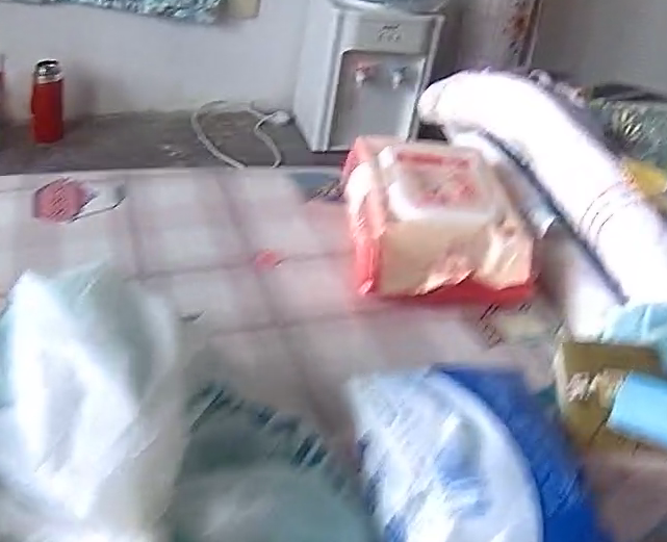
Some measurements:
Camera distance of the spot at pixel (147, 192)? Tell me briefly.
0.611 m from the camera.
Please tell me the depth of the spot at pixel (195, 460) as seen from the camera. Tell me briefly.
Roughly 0.275 m from the viewpoint.
Say whether the spot at pixel (621, 394) sits closer to the lens than the spot at pixel (550, 240) does.
yep
Can you see whether the spot at pixel (152, 419) or the spot at pixel (403, 298) is farther from the camera? Answer in a sentence.
It's the spot at pixel (403, 298).
Depth of the spot at pixel (177, 291) from the viewer? Answer in a sentence.
The depth is 0.504 m.
